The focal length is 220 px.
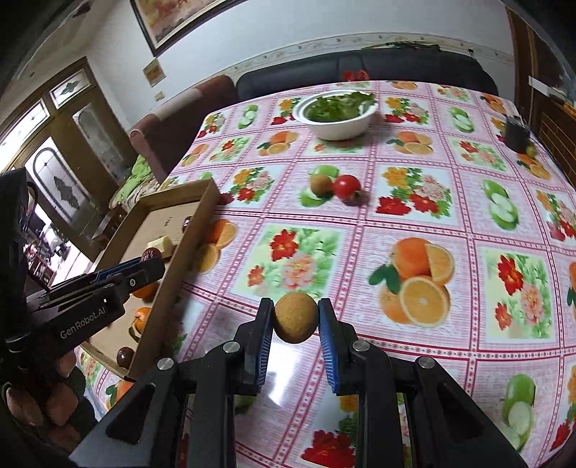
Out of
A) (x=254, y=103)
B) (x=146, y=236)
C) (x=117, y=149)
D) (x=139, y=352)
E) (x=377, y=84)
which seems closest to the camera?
(x=139, y=352)

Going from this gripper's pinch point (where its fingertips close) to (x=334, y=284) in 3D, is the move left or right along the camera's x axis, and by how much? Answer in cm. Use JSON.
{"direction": "right", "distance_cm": 3.5}

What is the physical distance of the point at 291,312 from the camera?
108mm

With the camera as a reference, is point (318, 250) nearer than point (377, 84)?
Yes

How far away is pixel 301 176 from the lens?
308mm

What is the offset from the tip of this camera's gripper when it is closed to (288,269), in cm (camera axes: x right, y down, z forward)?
(-0.6, -1.5, 8.9)

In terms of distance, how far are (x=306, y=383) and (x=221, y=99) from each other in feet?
6.156

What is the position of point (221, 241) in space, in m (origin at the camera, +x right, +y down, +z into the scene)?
(-0.092, -0.008, 0.271)

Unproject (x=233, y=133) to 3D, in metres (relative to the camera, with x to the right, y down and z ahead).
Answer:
(-0.146, -0.278, 0.474)

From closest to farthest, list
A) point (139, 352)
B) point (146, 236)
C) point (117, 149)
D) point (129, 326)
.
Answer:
point (139, 352) → point (129, 326) → point (146, 236) → point (117, 149)

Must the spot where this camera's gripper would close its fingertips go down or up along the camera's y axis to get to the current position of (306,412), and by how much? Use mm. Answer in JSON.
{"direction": "down", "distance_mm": 85}

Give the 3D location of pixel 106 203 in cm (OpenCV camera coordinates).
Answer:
(-260.5, -60.9, 221.4)

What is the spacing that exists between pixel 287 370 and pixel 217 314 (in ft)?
0.306

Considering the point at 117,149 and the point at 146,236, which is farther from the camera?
the point at 117,149

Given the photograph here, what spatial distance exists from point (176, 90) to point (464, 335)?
105.73 inches

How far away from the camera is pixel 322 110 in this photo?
32.4 cm

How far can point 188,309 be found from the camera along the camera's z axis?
0.220 m

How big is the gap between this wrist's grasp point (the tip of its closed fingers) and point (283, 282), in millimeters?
82

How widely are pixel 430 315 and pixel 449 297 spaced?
2.5cm

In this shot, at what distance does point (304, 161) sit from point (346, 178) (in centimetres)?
11.7

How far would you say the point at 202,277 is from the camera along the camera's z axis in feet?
0.798

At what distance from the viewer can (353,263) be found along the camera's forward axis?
20.1 cm

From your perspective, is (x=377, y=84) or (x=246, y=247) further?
(x=377, y=84)

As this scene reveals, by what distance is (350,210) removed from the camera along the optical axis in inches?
9.55

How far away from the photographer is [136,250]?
314 millimetres

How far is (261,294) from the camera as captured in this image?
209 mm

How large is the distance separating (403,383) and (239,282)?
19.0 cm
